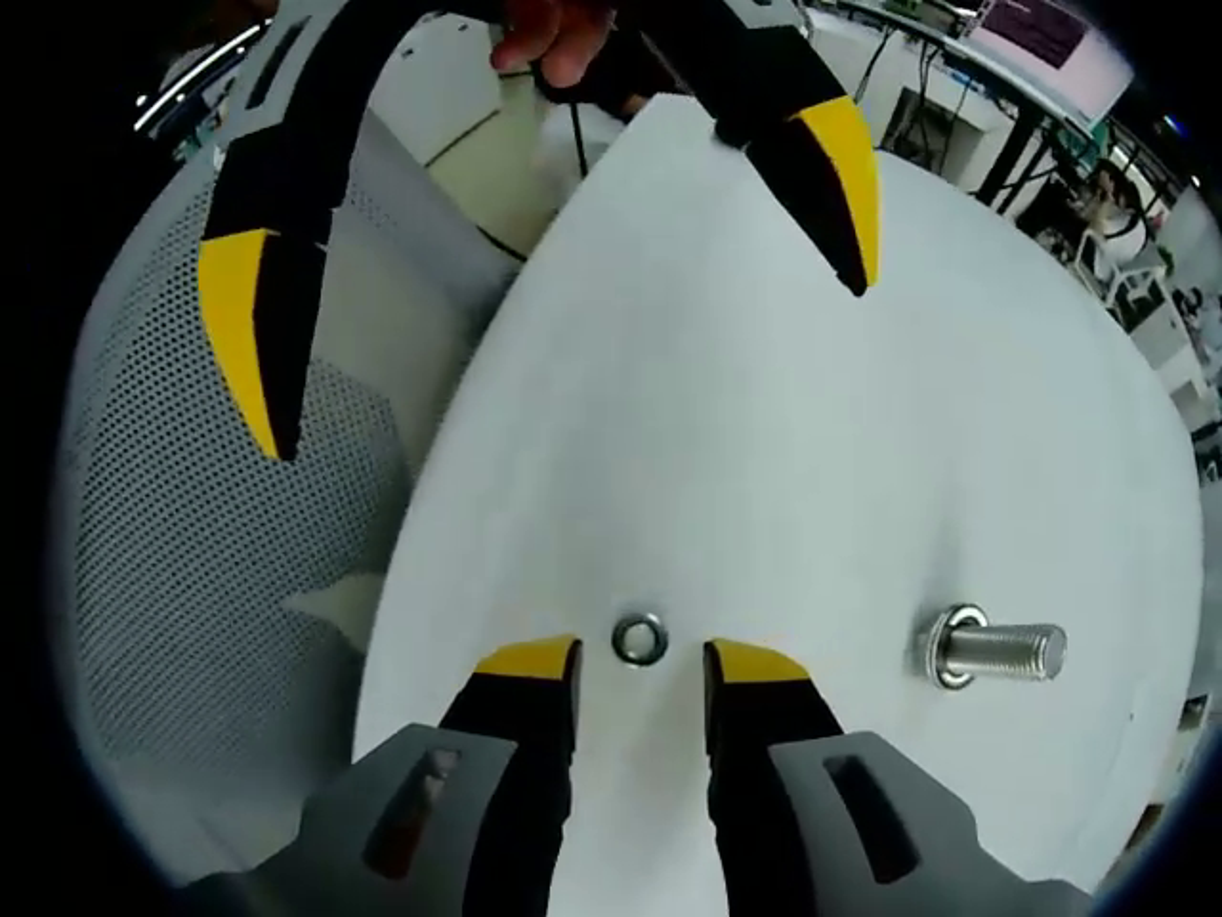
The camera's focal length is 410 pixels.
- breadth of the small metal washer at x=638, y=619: 1.9 cm.
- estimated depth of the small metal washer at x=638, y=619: 13.0 cm.
